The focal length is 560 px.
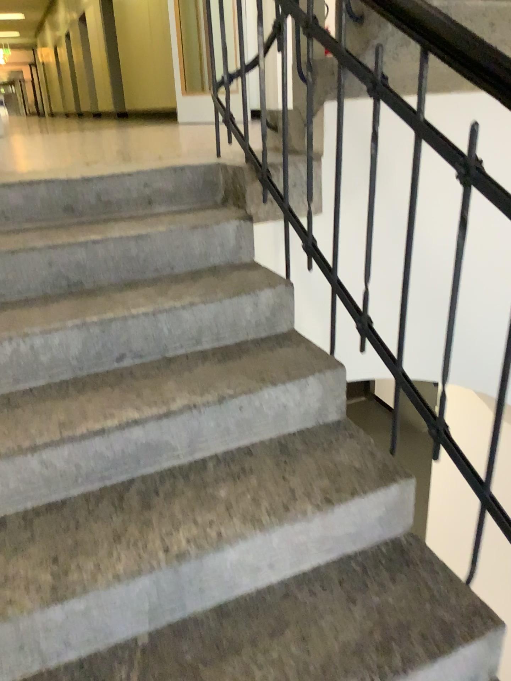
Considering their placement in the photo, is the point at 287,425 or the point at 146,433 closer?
the point at 146,433

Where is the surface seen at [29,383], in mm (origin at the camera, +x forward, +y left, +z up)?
(1463, 584, -130)

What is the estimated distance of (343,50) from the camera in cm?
132

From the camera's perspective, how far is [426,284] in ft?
7.92

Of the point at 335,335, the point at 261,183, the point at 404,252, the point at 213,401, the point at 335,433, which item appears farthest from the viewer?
the point at 335,335

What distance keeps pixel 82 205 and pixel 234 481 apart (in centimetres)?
114

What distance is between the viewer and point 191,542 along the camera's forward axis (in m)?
1.14

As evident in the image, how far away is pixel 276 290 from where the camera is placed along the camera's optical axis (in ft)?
5.62

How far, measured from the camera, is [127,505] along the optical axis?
1.26 m

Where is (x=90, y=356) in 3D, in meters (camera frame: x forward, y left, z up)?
(1.50, 0.44, -0.06)

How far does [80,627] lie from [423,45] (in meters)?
1.24

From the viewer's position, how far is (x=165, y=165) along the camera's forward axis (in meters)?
2.10

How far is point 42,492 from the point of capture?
1252mm

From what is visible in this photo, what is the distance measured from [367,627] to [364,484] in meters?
0.30

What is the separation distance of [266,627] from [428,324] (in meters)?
1.72

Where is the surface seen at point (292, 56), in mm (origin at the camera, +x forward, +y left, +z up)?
(1783, -121, 877)

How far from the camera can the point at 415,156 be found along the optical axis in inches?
49.3

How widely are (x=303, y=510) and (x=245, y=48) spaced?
1.52 metres

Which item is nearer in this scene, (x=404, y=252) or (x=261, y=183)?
(x=404, y=252)

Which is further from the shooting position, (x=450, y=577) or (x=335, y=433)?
(x=335, y=433)

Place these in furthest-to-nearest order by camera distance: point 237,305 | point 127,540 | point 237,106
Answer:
point 237,106, point 237,305, point 127,540

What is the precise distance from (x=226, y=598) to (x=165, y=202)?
4.48 feet

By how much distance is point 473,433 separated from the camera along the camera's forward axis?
386 centimetres
